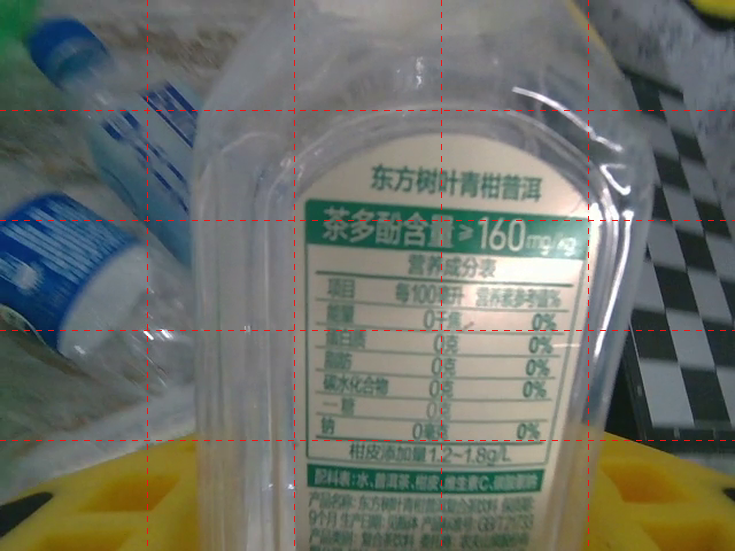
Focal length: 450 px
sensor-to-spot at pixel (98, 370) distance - 21.0 cm
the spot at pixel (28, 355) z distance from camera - 20.1 cm
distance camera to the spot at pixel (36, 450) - 19.0 cm
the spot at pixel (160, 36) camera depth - 29.0 cm
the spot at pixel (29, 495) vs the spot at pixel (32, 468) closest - the spot at pixel (29, 495)
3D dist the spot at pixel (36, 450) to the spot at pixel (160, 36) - 25.2 cm
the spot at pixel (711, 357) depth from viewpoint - 32.8 cm
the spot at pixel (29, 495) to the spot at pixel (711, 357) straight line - 40.0 cm
